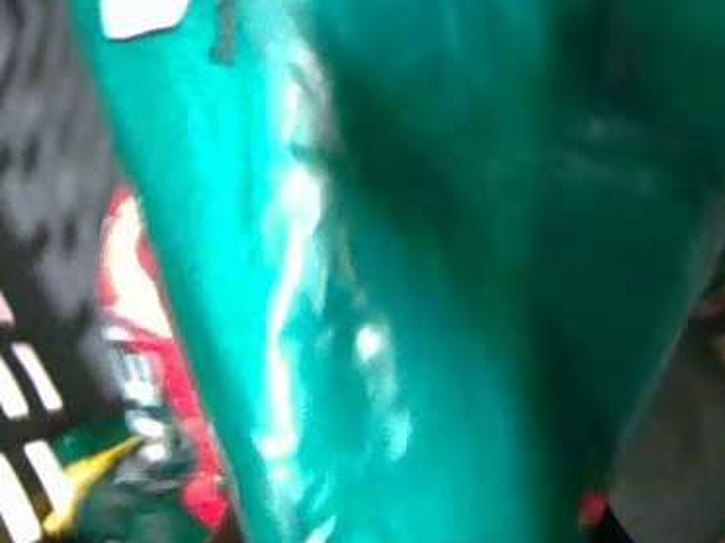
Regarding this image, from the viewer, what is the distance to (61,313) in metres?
0.29

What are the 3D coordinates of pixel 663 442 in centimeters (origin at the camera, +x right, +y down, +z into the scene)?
(12.3, 7.0, 24.9)

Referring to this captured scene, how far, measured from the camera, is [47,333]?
291mm

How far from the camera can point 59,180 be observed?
1.005ft

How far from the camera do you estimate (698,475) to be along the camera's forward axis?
0.25 m

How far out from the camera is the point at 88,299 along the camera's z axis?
0.29 meters

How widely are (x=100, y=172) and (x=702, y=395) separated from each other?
0.28 meters

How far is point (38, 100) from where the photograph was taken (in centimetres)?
31.3

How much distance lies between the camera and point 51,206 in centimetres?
30.4

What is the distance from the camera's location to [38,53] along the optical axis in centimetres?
31.7

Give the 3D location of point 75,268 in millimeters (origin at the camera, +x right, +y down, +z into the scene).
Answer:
(-127, -2, 298)

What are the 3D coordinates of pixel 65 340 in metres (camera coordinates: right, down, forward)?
(-0.127, 0.029, 0.290)

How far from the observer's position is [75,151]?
309mm
